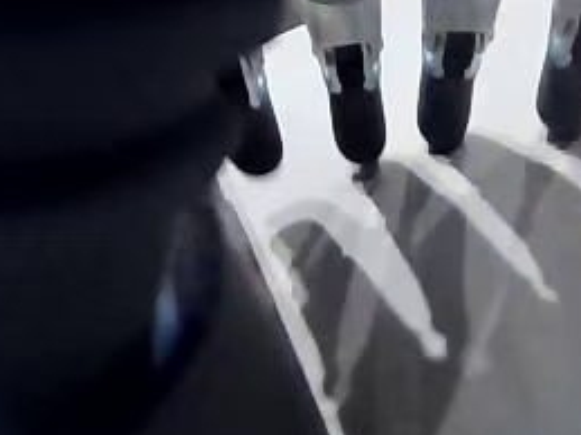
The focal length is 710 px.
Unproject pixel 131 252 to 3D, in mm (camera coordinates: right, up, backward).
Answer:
(-15, -3, -67)

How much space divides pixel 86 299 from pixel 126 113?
0.063 feet

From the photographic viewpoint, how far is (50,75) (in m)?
0.056

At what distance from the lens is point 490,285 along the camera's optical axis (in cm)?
11.8

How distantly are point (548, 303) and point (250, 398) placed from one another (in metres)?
0.048

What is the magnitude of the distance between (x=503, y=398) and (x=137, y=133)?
0.061 m

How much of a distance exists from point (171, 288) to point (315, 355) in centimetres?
4.0

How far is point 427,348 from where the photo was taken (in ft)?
0.358

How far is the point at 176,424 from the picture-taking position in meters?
0.078

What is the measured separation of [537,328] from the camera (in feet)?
0.329

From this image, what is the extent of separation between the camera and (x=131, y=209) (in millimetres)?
63

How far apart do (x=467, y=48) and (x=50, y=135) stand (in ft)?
0.382

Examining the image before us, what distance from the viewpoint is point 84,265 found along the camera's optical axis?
65mm

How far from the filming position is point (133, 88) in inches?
2.35

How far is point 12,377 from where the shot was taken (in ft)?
0.243

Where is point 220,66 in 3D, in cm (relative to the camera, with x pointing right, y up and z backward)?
(-0.6, 1.3, -6.6)

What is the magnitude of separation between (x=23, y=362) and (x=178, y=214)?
0.073 feet

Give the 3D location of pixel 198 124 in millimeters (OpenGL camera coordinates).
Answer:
(-8, 8, -66)
